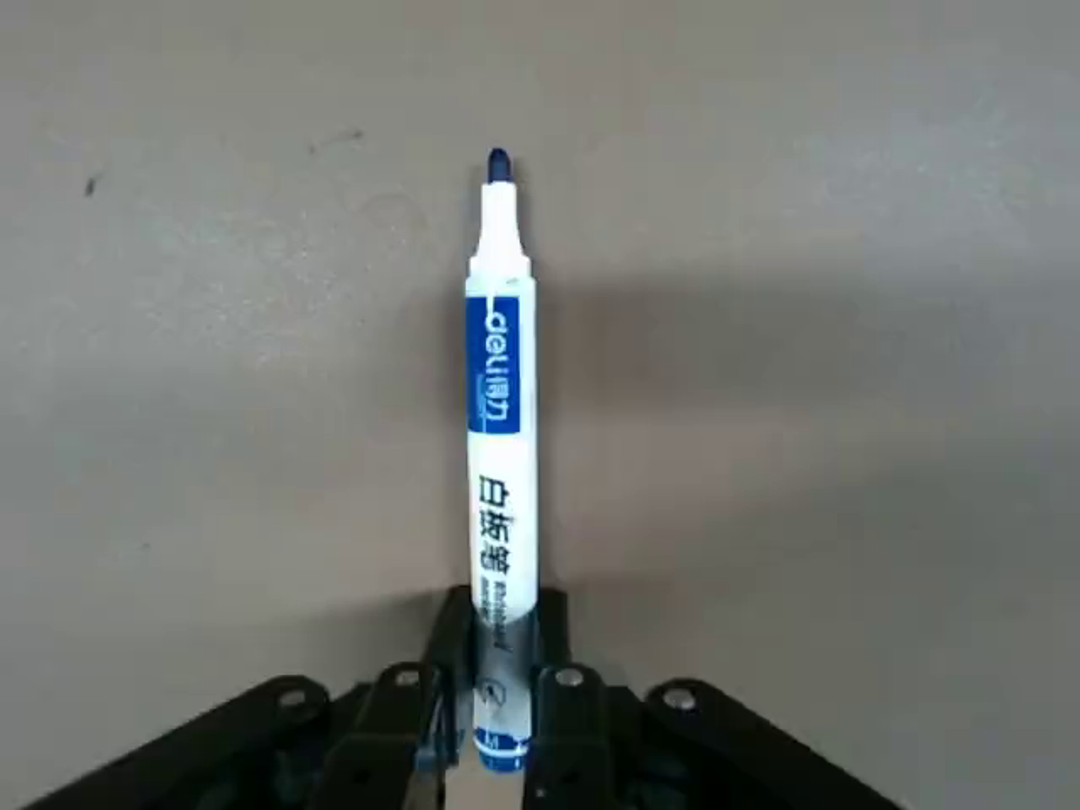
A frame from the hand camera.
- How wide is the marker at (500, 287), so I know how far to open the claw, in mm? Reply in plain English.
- The breadth of the marker at (500, 287) is about 14 mm.
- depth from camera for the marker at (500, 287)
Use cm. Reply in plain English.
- From where the picture was taken, the marker at (500, 287) is about 12.8 cm away.
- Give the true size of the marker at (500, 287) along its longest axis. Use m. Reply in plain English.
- At its longest, the marker at (500, 287) measures roughly 0.134 m.
